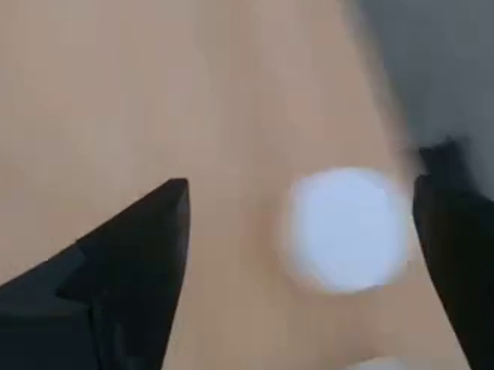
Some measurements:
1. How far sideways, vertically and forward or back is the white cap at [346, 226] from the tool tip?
0.020 m right, then 0.039 m down, then 0.055 m forward
